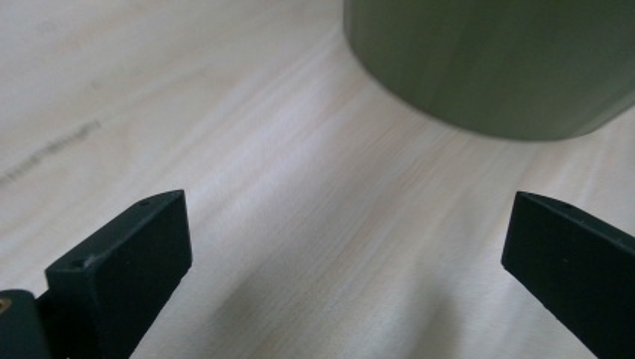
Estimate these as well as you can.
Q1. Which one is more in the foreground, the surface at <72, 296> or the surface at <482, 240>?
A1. surface at <72, 296>

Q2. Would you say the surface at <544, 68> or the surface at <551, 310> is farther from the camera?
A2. surface at <544, 68>

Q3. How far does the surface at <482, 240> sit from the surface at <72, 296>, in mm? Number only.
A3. 125

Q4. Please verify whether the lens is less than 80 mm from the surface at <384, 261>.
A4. no

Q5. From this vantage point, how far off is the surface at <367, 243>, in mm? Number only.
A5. 122

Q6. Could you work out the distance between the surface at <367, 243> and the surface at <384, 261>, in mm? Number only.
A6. 9

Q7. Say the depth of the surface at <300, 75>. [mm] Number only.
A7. 163

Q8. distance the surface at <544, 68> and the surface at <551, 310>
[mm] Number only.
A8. 82

